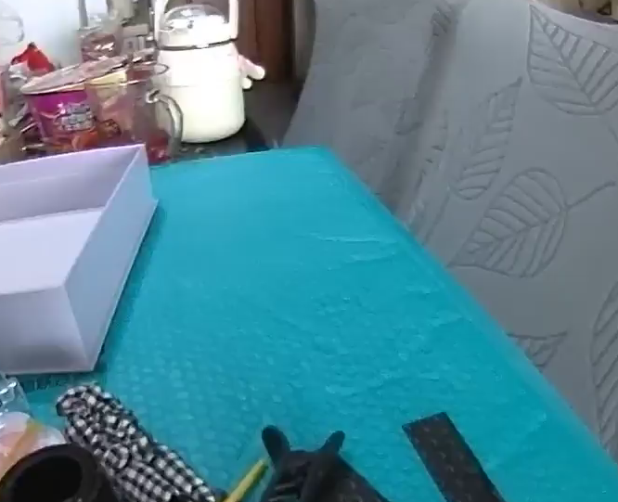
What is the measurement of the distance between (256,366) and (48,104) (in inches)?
17.39

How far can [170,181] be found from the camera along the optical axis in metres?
0.524

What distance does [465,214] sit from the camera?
20.98 inches

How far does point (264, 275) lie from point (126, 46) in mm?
720

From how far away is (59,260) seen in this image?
413mm

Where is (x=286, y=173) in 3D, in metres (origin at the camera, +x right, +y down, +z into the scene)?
(-0.020, -0.071, 0.515)

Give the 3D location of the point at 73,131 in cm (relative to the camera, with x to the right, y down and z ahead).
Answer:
(-25.6, -14.7, 59.9)

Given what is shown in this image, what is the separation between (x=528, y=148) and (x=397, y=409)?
0.311m

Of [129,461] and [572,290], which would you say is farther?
[572,290]

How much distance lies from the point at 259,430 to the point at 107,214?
0.179 metres

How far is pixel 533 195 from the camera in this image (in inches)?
18.61

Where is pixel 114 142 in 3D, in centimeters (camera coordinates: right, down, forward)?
(-18.8, -11.6, 54.4)

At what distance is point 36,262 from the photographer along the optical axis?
41.3 cm

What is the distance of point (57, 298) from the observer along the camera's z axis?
0.282 m

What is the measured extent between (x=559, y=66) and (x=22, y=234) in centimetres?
49.4

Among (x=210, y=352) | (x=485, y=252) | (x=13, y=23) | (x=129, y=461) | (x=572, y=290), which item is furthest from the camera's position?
(x=13, y=23)

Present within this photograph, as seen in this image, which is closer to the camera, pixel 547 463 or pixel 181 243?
pixel 547 463

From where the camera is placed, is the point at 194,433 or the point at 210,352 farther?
the point at 210,352

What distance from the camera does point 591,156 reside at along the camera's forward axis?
43.1cm

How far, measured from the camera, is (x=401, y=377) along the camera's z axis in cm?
29.5

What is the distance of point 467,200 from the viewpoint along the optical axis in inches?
21.07

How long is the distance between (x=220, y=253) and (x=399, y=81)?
47.8 cm

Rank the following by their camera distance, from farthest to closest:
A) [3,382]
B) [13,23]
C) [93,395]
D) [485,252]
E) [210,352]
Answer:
[13,23] → [485,252] → [210,352] → [3,382] → [93,395]
